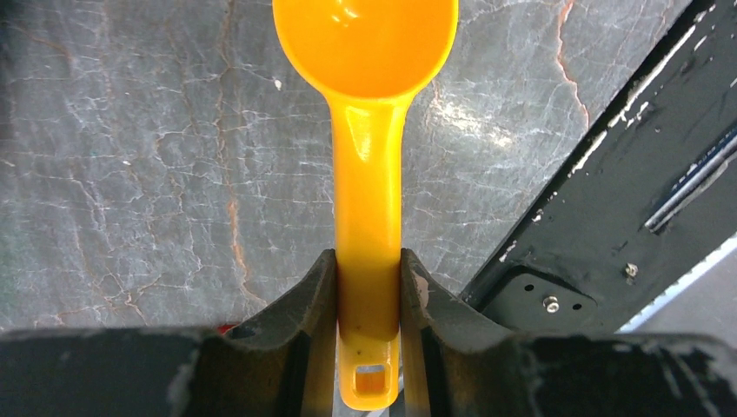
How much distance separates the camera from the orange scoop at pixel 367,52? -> About 0.126 metres from the camera.
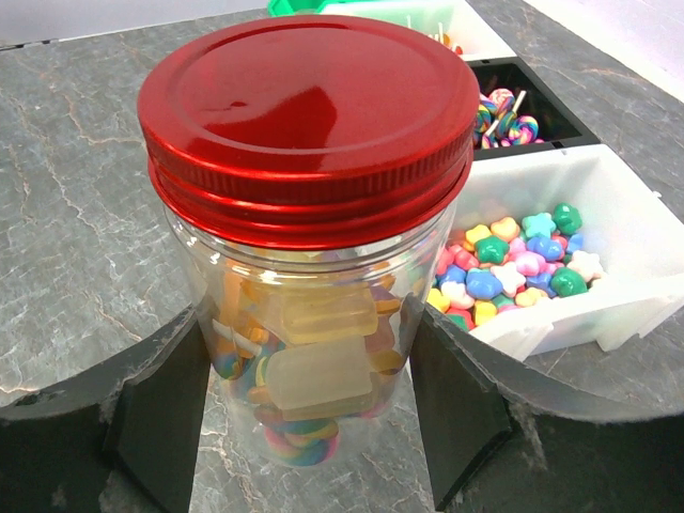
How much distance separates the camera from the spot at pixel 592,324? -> About 0.288 metres from the camera.
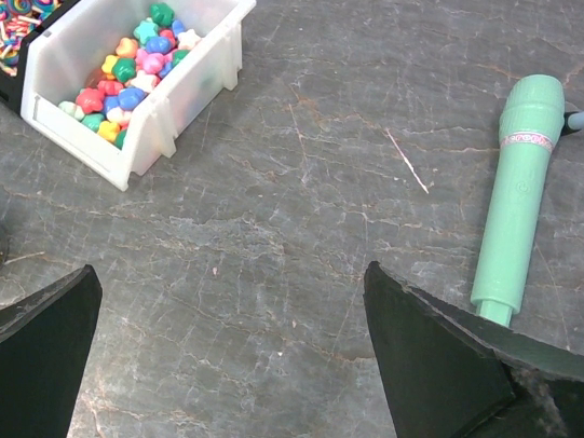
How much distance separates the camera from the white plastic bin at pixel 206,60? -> About 0.361 metres from the camera.
